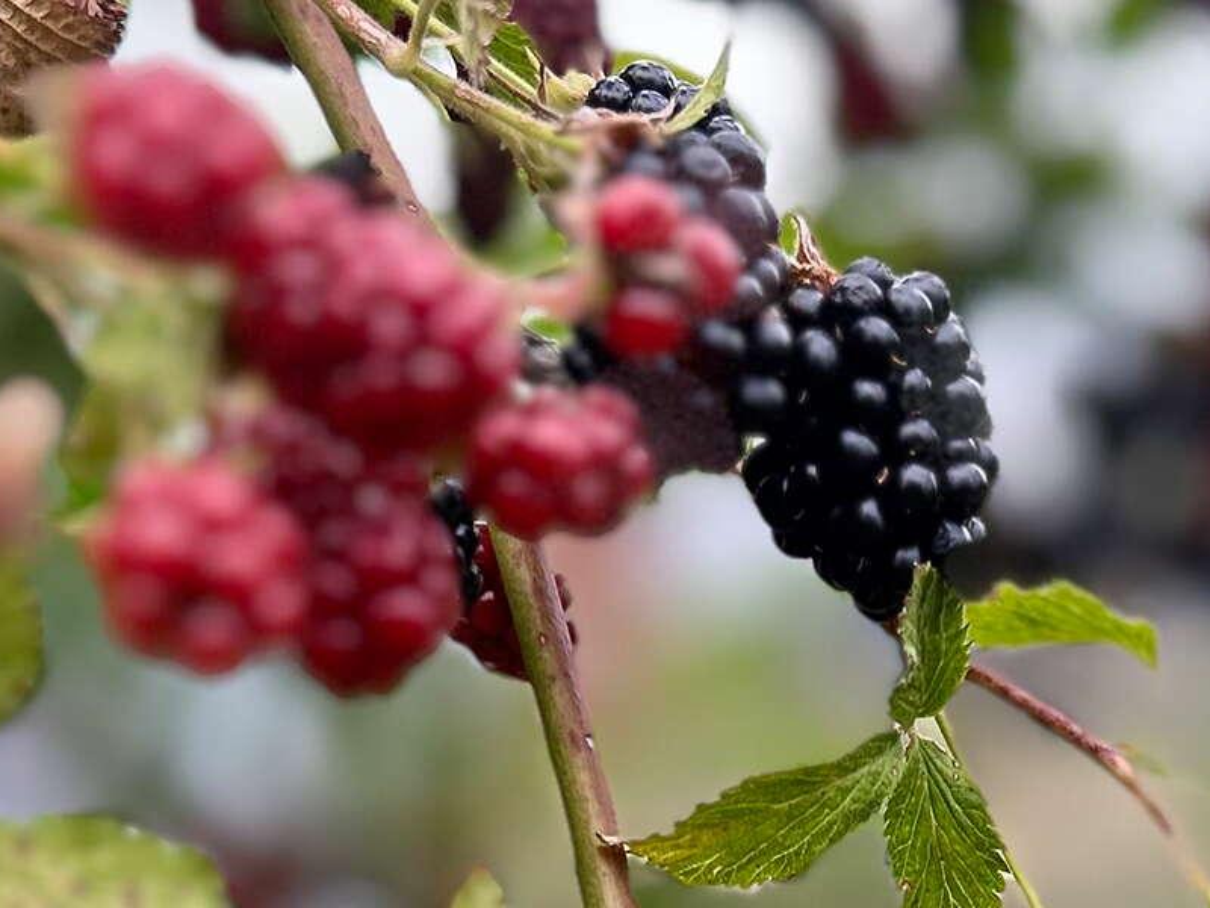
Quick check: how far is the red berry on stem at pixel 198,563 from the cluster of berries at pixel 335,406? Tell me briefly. I get 1.7 centimetres.
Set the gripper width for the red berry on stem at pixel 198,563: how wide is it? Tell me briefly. That'd be about 1.4 centimetres.
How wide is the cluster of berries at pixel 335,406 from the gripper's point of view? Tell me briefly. It's about 3.4 centimetres across.
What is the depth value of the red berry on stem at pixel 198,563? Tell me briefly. About 17.7 centimetres from the camera.
